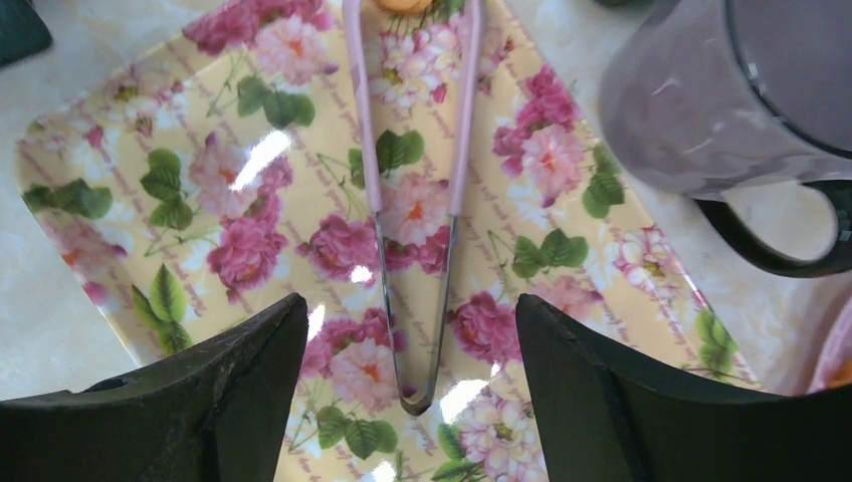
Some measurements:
the yellow flowery tray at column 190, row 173 left-right offset from the gripper axis: 0.10 meters to the left
the yellow flowery tray forward offset from fingertips along the approach axis: 0.07 meters
